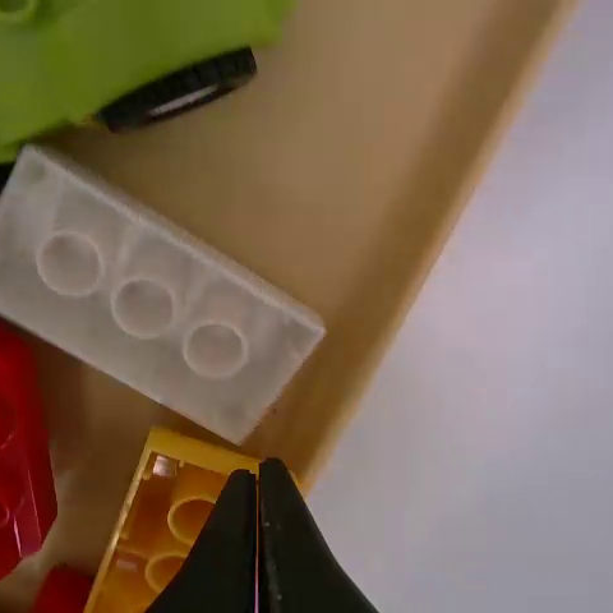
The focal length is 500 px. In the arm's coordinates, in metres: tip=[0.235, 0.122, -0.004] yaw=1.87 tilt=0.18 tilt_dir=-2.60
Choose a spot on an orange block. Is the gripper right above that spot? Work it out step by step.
Orange block: pixel (153, 517)
Going straight down, the gripper lands at: (259, 423)
Offset right in the picture ≈ -0.025 m
Offset up in the picture ≈ -0.019 m
Picture right, in the arm's axes = (cos(yaw), sin(yaw)) = (cos(1.87), sin(1.87)) = (-0.295, 0.956)
Picture up, in the arm's axes = (-sin(yaw), cos(yaw)) = (-0.956, -0.295)
Move = offset right × picture right + offset up × picture up = -0.025 × (-0.295, 0.956) + (-0.019) × (-0.956, -0.295) = (0.026, -0.018) m
Goal = tip + move = (0.235, 0.122) + (0.026, -0.018) = (0.261, 0.104) m
Length of the move = √(0.026² + (-0.018)²) = 0.032 m
Lined up (within 0.02 m)? 0.032 ≥ 0.02, so no
